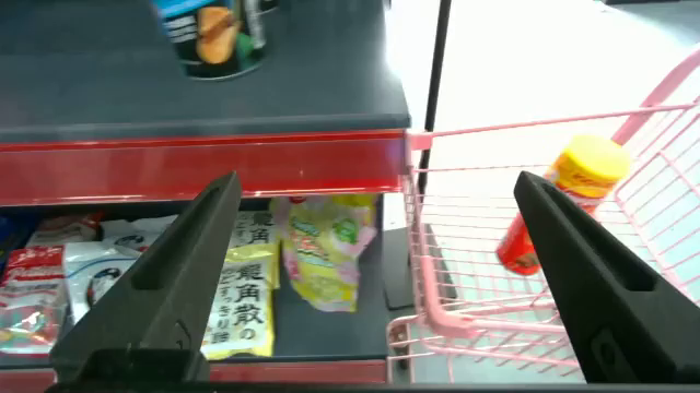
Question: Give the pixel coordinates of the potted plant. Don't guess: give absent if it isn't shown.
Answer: absent

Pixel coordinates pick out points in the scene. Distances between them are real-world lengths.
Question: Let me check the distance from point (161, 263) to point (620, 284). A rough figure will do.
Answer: 10 centimetres

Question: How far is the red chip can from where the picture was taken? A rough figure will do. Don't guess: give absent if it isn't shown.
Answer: 37 centimetres

